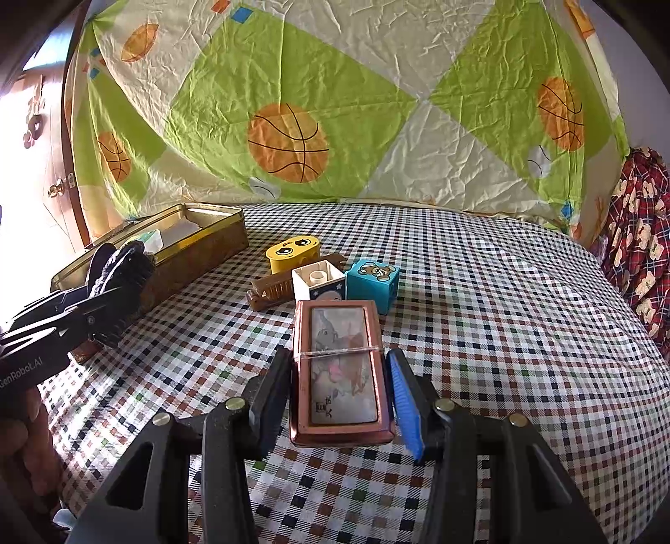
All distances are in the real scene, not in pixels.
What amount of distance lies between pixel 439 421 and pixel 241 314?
18.9cm

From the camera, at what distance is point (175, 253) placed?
0.772ft

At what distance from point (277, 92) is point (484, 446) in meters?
0.509

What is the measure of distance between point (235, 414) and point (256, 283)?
0.157 m

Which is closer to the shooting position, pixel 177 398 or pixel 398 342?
pixel 177 398

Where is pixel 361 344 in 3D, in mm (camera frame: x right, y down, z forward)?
(10, 25, 114)

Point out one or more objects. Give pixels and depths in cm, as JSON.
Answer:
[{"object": "copper-framed picture case", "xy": [341, 368], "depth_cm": 10.5}, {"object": "loose blocks", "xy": [310, 272], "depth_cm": 20.2}, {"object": "checked cloth", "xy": [503, 335], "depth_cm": 18.3}]

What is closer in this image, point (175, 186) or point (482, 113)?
point (482, 113)

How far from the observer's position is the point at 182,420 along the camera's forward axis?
0.224 ft

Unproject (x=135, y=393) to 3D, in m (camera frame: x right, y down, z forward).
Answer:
(-0.151, 0.079, 0.136)

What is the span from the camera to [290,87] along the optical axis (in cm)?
34.0

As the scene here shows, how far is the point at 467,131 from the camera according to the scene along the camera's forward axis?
1.121 feet

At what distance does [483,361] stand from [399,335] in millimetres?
69

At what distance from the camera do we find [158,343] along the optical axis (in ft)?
0.587

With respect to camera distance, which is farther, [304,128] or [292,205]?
[292,205]

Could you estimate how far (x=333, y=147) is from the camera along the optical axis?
1.308 feet

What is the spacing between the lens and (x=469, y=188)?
399mm

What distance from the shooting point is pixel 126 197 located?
47.6 cm
